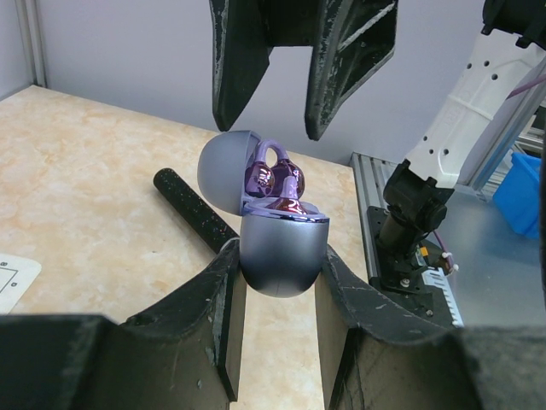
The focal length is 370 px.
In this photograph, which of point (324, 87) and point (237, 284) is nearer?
point (237, 284)

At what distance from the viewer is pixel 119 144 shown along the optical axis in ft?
2.214

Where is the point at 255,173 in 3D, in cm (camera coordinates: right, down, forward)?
(-0.6, -1.0, 12.1)

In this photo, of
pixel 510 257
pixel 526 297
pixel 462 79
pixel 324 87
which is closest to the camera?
pixel 324 87

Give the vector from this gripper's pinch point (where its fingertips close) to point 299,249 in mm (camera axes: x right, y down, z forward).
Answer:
(5, -7, -45)

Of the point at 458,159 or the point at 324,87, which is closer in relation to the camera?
the point at 324,87

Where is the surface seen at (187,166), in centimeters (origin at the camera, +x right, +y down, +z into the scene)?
(-15.4, -6.8, 66.7)

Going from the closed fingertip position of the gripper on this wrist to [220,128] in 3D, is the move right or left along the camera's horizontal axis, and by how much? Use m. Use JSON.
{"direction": "left", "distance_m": 0.025}

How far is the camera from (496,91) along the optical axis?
1.419 ft

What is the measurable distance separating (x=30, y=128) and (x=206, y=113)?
344mm

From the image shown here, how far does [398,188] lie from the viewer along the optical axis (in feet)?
1.722

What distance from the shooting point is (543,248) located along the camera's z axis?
8.1 cm

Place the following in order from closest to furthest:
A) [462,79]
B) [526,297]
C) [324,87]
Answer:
1. [324,87]
2. [462,79]
3. [526,297]

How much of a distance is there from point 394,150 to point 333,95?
0.749 meters

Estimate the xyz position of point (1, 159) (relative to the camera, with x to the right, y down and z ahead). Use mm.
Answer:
(-419, -70, 569)

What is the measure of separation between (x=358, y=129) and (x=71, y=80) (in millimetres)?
657

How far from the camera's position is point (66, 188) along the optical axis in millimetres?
551

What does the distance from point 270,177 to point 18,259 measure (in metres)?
0.440

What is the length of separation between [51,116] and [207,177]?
72.4cm

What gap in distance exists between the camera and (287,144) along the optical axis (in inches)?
33.92

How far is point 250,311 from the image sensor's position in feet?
1.488

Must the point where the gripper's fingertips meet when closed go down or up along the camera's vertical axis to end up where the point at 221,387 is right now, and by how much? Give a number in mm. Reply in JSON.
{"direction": "down", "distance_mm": 21}

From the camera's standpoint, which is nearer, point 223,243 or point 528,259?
point 223,243

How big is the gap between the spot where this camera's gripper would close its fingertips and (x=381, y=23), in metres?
0.120

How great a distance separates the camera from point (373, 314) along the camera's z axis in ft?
0.257

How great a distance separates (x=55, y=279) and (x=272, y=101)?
55.4cm

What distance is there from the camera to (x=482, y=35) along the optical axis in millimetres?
431
